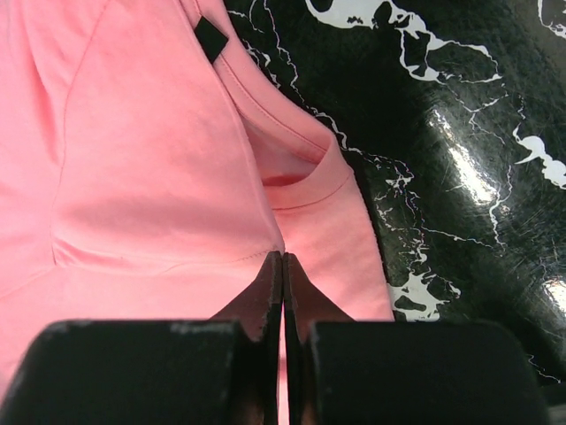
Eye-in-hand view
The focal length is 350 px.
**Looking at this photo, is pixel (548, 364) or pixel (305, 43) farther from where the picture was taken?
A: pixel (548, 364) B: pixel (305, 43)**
A: pixel (548, 364)

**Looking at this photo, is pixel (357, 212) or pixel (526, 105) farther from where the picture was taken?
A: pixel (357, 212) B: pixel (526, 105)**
A: pixel (357, 212)

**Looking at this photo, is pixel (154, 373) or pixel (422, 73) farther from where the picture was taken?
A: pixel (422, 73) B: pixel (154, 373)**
A: pixel (422, 73)

